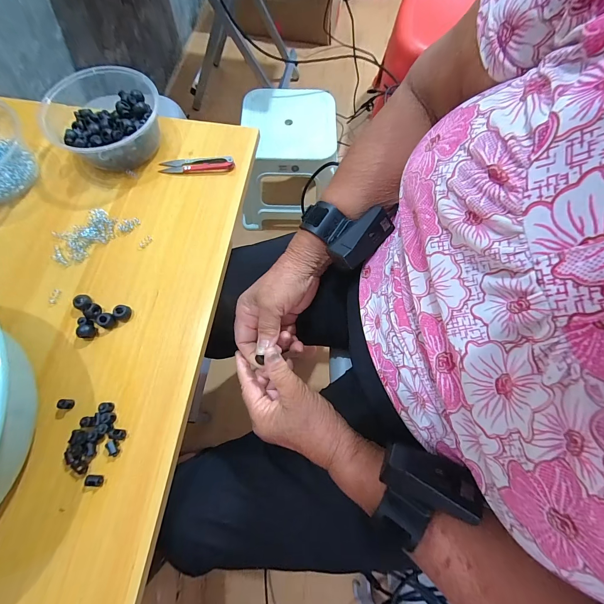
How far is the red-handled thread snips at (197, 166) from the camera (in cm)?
39.9
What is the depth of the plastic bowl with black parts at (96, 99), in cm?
39.1
